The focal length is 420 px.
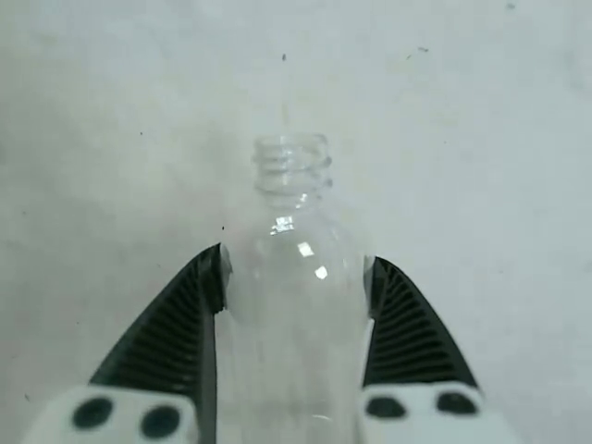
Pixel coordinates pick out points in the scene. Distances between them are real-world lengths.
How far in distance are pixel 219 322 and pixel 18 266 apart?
0.08 metres

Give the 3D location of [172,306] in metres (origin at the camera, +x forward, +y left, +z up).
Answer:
(0.105, 0.033, -0.021)

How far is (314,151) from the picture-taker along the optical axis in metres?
0.16

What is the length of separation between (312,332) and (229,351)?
0.110ft

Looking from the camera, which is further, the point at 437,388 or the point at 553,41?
the point at 553,41

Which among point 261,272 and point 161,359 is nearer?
point 161,359

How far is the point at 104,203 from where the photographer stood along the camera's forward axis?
0.531 feet

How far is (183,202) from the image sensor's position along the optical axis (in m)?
0.16

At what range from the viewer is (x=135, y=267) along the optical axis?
0.17 metres

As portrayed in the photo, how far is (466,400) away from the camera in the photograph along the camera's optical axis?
77 millimetres

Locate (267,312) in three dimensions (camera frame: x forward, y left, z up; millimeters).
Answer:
(164, 14, -35)

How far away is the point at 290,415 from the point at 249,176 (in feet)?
0.32

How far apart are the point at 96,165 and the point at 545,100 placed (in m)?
0.17

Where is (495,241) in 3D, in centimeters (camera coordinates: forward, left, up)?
(16.5, -7.5, -0.8)

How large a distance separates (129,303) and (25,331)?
4.4 cm

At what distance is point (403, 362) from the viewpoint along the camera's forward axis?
0.295 feet

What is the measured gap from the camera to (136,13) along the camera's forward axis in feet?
0.51

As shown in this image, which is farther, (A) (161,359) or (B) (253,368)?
(B) (253,368)

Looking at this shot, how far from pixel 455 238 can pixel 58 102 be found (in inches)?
6.32

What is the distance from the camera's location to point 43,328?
16.8cm

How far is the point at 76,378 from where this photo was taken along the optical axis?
0.560ft
